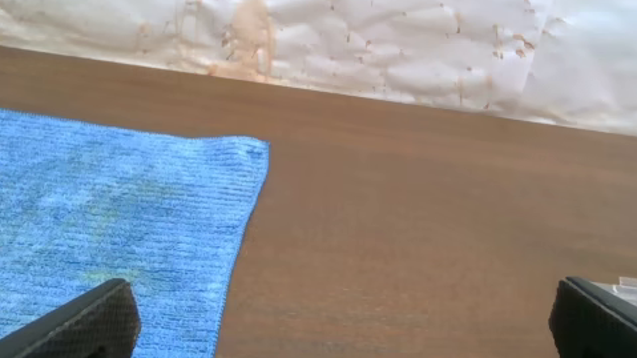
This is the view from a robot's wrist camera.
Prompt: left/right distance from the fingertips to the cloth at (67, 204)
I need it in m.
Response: 0.227 m left

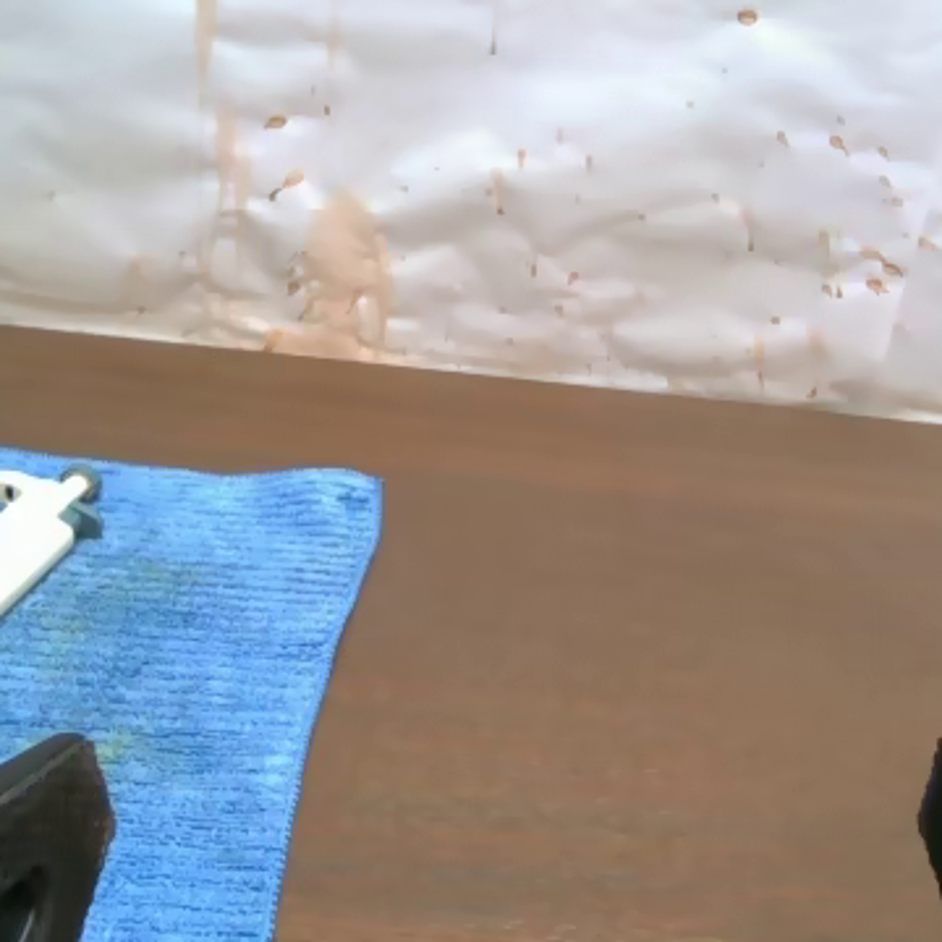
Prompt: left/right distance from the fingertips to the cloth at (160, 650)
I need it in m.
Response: 0.147 m left

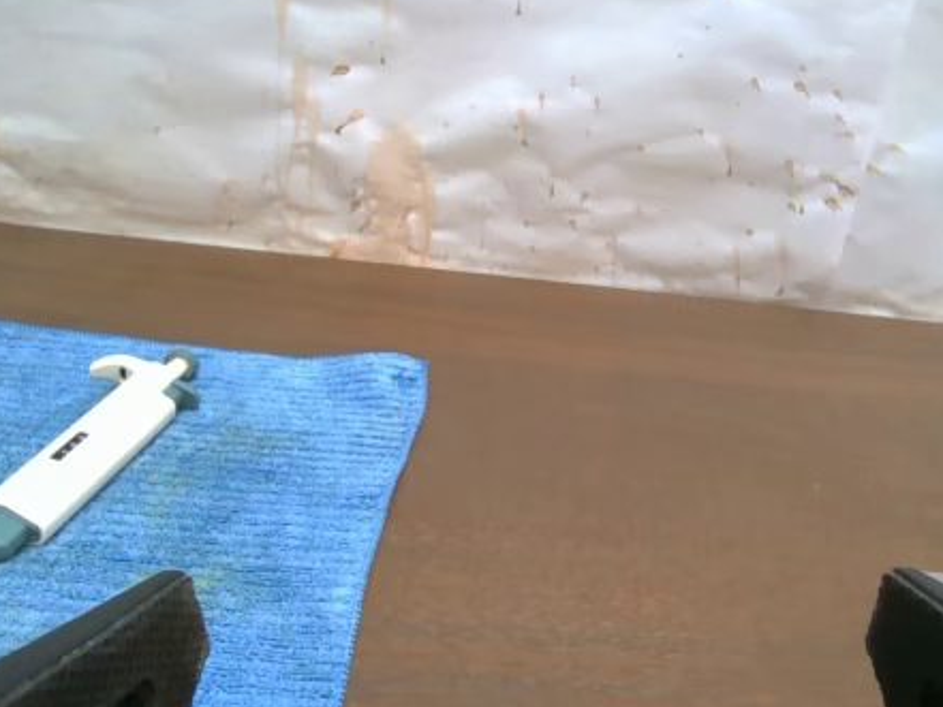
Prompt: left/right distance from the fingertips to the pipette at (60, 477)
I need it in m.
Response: 0.222 m left

